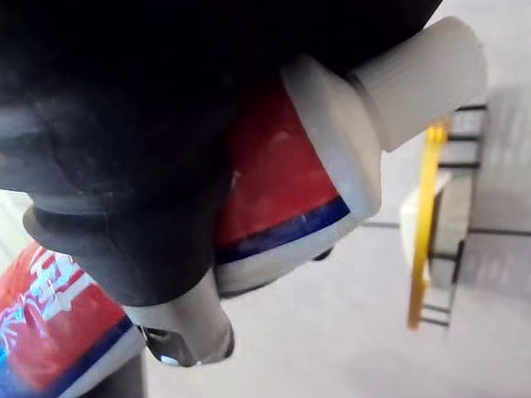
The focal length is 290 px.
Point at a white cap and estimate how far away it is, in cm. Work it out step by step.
Position in the image: (432, 74)
Edge pixels: (370, 111), (480, 47)
Size in the image = sqrt((480 - 370)^2 + (111 - 47)^2) = 127 px
Real size: about 3.6 cm
Depth = focal length * real size / size in the image = 290 * 3.6 / 127 = 8.2 cm
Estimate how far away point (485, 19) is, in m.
0.280
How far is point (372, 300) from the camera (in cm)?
57.2
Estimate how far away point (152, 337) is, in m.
0.075
